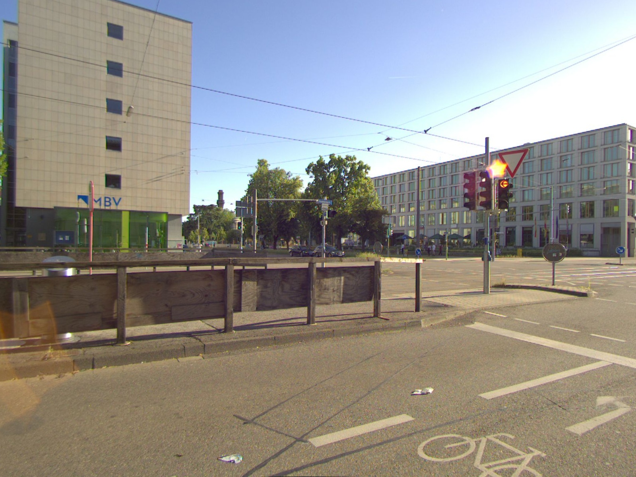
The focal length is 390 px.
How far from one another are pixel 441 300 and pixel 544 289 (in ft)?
14.3

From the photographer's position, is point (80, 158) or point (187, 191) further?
point (187, 191)

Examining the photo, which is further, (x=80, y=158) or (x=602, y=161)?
(x=602, y=161)

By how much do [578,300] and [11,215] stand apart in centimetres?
5189

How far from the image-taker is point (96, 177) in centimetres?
3464

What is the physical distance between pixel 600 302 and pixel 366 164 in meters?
59.4

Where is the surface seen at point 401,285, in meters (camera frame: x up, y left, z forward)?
(-1.54, -2.82, 13.37)

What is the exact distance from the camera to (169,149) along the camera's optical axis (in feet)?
125

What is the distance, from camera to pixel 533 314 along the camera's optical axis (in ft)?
27.0

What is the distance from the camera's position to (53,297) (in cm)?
463

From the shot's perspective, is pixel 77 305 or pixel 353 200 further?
pixel 353 200

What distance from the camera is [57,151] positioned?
3315 centimetres

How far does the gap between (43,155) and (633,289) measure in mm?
39645

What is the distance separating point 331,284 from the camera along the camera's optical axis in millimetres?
6780

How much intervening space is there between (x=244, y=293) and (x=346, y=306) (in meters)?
2.85

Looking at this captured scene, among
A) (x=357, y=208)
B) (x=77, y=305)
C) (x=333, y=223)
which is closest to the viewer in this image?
(x=77, y=305)

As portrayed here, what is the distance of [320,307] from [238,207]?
2779cm

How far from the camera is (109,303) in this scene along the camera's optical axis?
4.94m

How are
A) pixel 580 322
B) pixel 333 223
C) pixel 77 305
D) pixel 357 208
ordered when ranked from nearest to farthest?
pixel 77 305 < pixel 580 322 < pixel 357 208 < pixel 333 223

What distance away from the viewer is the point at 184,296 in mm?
5416

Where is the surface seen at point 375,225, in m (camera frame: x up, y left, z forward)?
(1.80, -8.54, 59.26)

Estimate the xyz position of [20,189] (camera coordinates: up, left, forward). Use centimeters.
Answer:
(385, 2456, 3180)

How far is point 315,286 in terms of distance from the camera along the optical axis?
6.61 meters
